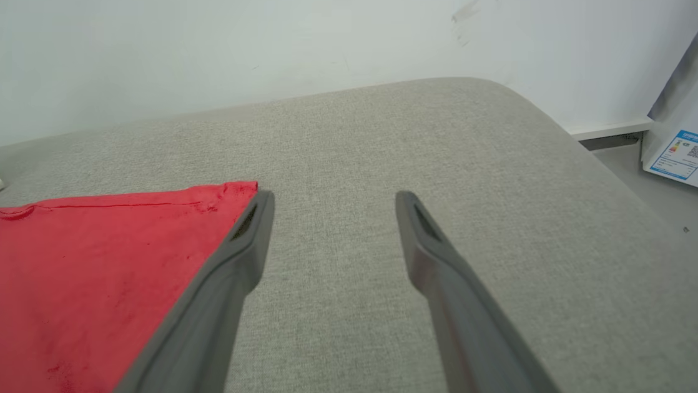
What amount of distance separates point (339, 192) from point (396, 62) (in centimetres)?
40.5

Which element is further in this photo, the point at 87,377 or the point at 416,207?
the point at 87,377

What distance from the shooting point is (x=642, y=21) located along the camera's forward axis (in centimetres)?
56.7

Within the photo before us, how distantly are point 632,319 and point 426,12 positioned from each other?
1.642ft

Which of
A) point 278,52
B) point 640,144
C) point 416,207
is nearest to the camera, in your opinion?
point 416,207

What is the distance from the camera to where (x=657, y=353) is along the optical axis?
6.56 inches

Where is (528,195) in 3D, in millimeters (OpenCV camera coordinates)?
(139, -1, 244)

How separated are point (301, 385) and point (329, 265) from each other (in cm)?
6.9

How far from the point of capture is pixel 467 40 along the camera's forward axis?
546 mm

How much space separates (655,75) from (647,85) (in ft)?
0.08

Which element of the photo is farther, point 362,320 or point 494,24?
point 494,24

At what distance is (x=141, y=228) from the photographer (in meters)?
0.22

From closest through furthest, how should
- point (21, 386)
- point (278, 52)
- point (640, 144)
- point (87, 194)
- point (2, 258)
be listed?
point (21, 386), point (2, 258), point (87, 194), point (278, 52), point (640, 144)

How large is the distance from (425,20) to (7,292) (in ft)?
2.02

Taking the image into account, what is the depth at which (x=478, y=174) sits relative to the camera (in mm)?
259

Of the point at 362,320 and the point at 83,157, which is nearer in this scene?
the point at 362,320

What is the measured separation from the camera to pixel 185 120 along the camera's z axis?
36.2 cm

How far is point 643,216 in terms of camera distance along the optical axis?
0.23 metres

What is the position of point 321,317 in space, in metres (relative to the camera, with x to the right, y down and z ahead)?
(-0.016, 0.070, 0.180)

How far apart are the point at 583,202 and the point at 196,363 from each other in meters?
0.28

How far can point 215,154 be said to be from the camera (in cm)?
29.2

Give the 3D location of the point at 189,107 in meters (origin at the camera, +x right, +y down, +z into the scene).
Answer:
(-0.304, -0.169, 0.551)

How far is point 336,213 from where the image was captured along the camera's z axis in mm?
231
